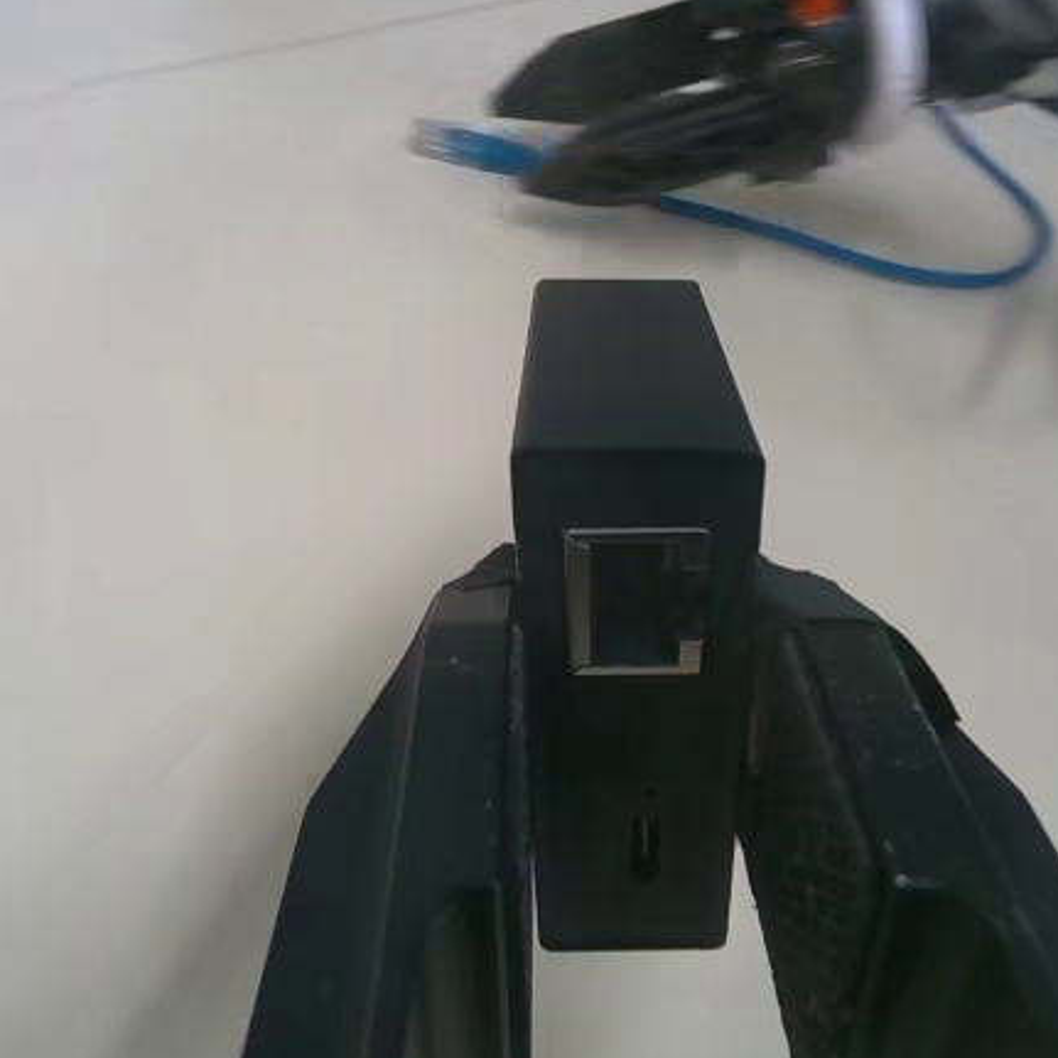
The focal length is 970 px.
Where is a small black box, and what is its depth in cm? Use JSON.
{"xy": [637, 472], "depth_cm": 7.6}
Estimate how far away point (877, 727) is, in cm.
6.6
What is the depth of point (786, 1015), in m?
0.08
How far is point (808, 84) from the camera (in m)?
0.26
